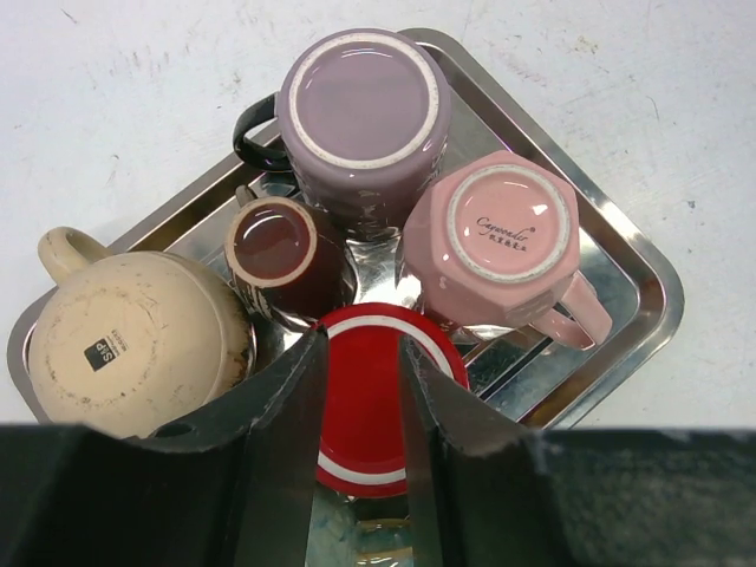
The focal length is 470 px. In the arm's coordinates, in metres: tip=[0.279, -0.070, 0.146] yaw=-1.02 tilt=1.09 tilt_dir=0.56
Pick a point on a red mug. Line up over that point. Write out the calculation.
Red mug: at (360, 408)
Where the gripper would land: (366, 351)
Gap right in the picture ~ -0.002 m
Gap up in the picture ~ -0.024 m
Picture right, in the arm's axes = (cos(yaw), sin(yaw)) = (cos(-1.02), sin(-1.02)) = (0.523, -0.852)
Picture up, in the arm's axes = (-sin(yaw), cos(yaw)) = (0.852, 0.523)
Move = gap right * picture right + gap up * picture up = -0.002 * (0.523, -0.852) + (-0.024) * (0.852, 0.523) = (-0.021, -0.011) m
Target = tip + move = (0.279, -0.070) + (-0.021, -0.011) = (0.258, -0.081) m
Distance to move = sqrt((-0.021)**2 + (-0.011)**2) = 0.024 m
Lined up before the move (within 0.02 m)? 0.024 >= 0.02, so no
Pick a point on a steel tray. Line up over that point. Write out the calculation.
Steel tray: at (637, 278)
Where the gripper would land: (366, 351)
Gap right in the picture ~ 0.159 m
Gap up in the picture ~ 0.051 m
Picture right, in the arm's axes = (cos(yaw), sin(yaw)) = (cos(-1.02), sin(-1.02)) = (0.523, -0.852)
Picture up, in the arm's axes = (-sin(yaw), cos(yaw)) = (0.852, 0.523)
Move = gap right * picture right + gap up * picture up = 0.159 * (0.523, -0.852) + 0.051 * (0.852, 0.523) = (0.127, -0.109) m
Target = tip + move = (0.279, -0.070) + (0.127, -0.109) = (0.406, -0.179) m
Distance to move = sqrt(0.127**2 + (-0.109)**2) = 0.167 m
Lined up before the move (within 0.02 m)? 0.167 >= 0.02, so no
